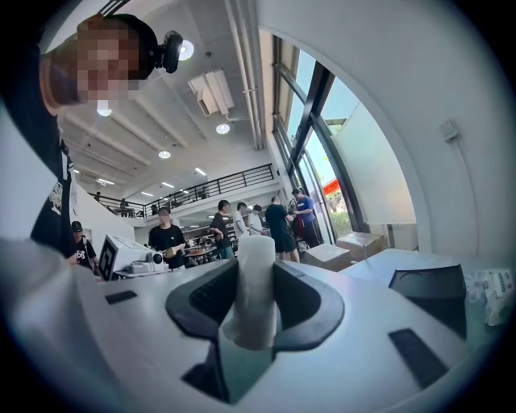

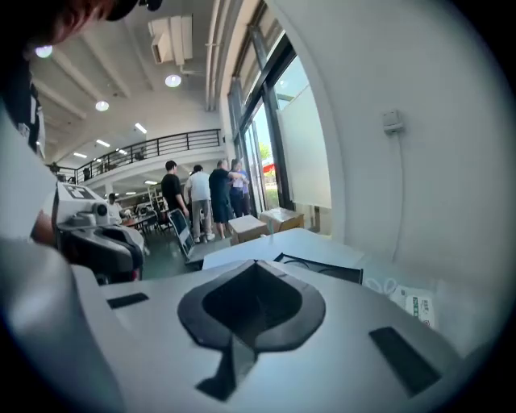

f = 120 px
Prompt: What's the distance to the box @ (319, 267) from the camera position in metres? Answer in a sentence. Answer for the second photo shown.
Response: The camera depth at the box @ (319, 267) is 0.29 m.

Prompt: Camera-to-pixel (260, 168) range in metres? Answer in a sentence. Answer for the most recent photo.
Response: The depth of pixel (260, 168) is 2.36 m.

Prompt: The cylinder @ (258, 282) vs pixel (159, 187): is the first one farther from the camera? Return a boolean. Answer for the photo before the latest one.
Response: False

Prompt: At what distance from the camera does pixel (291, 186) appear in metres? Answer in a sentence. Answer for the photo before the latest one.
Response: The z-distance from the camera to pixel (291, 186) is 4.12 m.

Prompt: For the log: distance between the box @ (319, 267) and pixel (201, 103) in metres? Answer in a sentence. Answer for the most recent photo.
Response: The estimated distance from pixel (201, 103) to the box @ (319, 267) is 6.03 m.

